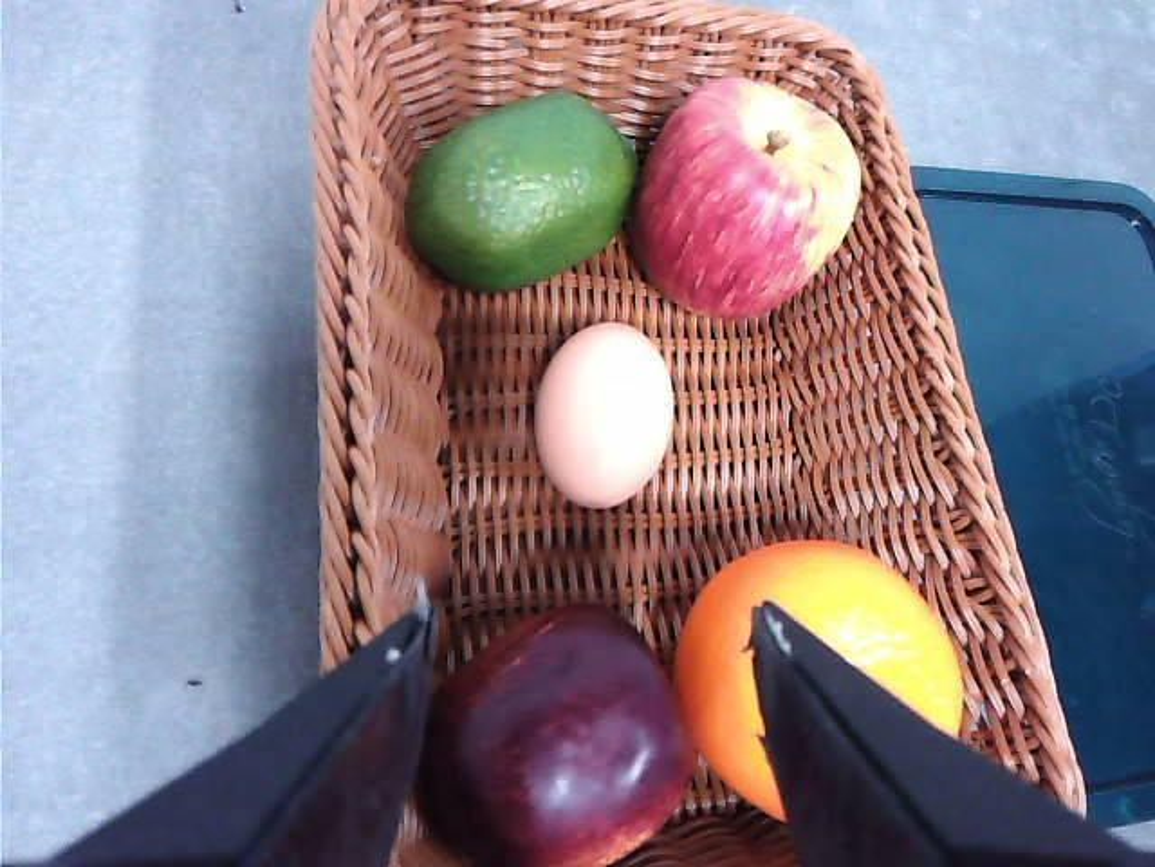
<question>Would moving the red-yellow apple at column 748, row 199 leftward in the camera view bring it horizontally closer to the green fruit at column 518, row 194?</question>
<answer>yes</answer>
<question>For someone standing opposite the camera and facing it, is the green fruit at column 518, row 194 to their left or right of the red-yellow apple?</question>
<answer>right</answer>
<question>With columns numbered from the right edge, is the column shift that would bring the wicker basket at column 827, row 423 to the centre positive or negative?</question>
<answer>positive</answer>
